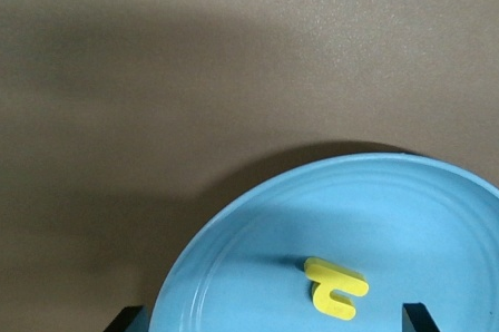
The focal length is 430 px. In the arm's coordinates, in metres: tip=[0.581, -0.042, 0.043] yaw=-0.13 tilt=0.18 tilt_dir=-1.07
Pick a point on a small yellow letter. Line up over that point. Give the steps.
Small yellow letter: pixel (330, 279)
Where the gripper would land: (270, 256)
Offset right in the picture ≈ 0.027 m
Offset up in the picture ≈ -0.011 m
Picture right, in the arm's axes = (cos(yaw), sin(yaw)) = (cos(-0.13), sin(-0.13)) = (0.992, -0.130)
Picture up, in the arm's axes = (-sin(yaw), cos(yaw)) = (0.130, 0.992)
Move = offset right × picture right + offset up × picture up = 0.027 × (0.992, -0.130) + (-0.011) × (0.130, 0.992) = (0.025, -0.014) m
New position = tip + move = (0.581, -0.042) + (0.025, -0.014) = (0.606, -0.056) m
Distance to move = √(0.025² + (-0.014)²) = 0.029 m
Lined up to begin with (within 0.02 m)? 0.029 ≥ 0.02, so no
